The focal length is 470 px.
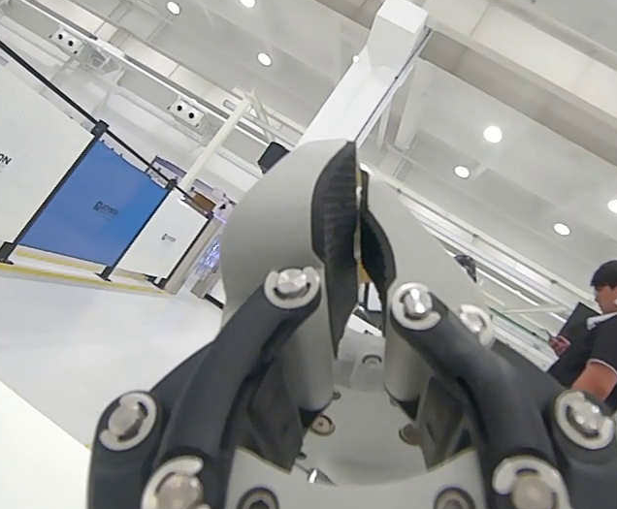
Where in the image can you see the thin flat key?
[359, 233]

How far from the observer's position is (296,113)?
812.4 centimetres

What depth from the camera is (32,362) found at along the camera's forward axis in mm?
2376

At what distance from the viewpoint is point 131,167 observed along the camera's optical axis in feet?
13.24

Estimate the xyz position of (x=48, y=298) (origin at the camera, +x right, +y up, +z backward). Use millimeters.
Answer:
(-1666, -271, -3254)

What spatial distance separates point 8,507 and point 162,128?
770.8cm

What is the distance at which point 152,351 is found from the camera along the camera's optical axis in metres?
3.60

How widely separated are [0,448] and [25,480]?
0.05m

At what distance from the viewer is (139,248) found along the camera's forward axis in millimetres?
4973

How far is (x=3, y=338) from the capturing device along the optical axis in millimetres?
2396

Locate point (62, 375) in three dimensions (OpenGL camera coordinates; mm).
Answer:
(-1170, -571, -2451)

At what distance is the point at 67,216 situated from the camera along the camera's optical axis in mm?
3723

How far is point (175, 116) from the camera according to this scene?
24.871 ft
